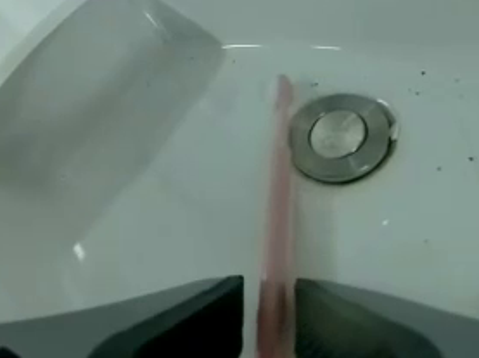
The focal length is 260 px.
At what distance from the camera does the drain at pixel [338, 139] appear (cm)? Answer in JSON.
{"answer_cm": 14.7}
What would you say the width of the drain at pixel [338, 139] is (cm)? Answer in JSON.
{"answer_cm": 6.0}
